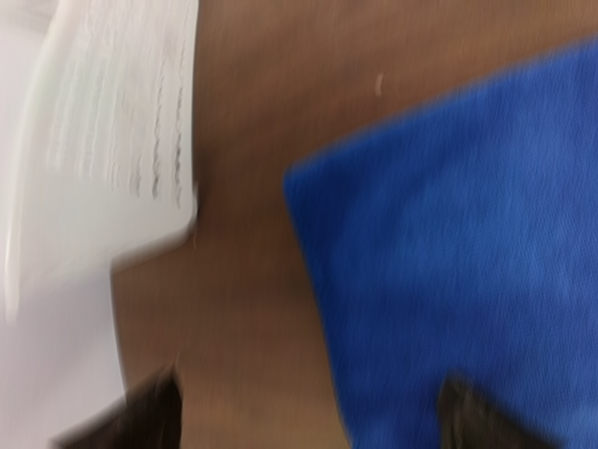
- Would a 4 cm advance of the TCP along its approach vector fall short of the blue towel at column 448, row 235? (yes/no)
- no
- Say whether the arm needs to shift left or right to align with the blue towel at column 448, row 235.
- The side of the gripper that the blue towel at column 448, row 235 is on is the right.
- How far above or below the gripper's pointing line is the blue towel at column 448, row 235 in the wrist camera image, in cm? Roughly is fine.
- The gripper's vertical error to the blue towel at column 448, row 235, expressed in its own frame, is 5 cm up.
